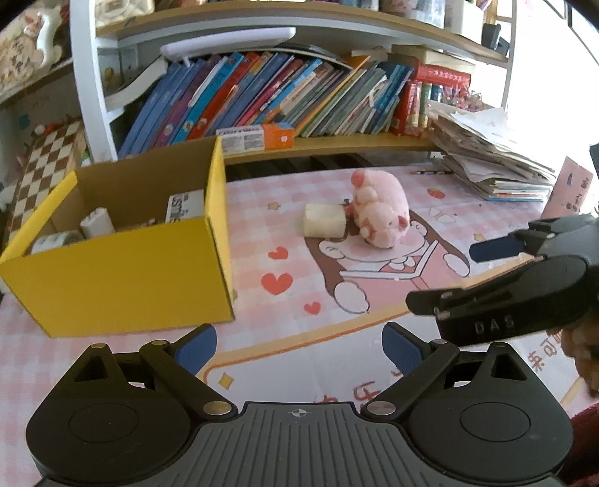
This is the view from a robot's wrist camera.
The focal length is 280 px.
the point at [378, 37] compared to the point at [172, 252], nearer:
the point at [172, 252]
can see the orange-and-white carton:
true
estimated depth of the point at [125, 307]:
22 cm
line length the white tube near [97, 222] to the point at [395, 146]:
59 cm
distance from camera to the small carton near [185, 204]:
35 cm
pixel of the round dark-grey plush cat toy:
not in the image
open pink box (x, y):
not in frame
